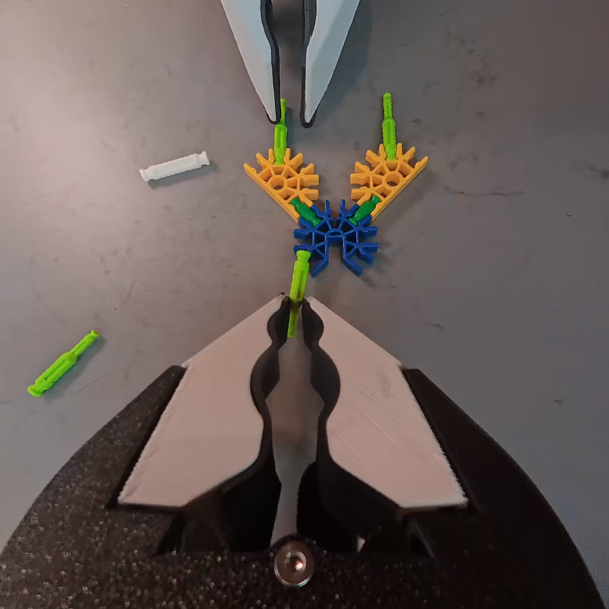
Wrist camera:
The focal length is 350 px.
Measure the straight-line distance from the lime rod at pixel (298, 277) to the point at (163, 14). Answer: 0.172 metres
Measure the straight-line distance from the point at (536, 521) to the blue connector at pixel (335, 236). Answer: 0.126 metres
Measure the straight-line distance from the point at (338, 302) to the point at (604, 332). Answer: 0.112 metres
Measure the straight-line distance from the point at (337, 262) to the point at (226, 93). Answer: 0.107 metres
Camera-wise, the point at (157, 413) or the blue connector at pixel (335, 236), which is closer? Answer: the point at (157, 413)
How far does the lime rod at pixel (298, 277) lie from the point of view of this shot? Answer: 0.150 metres
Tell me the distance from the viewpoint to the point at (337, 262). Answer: 0.165 metres
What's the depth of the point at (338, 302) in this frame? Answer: 0.160 metres
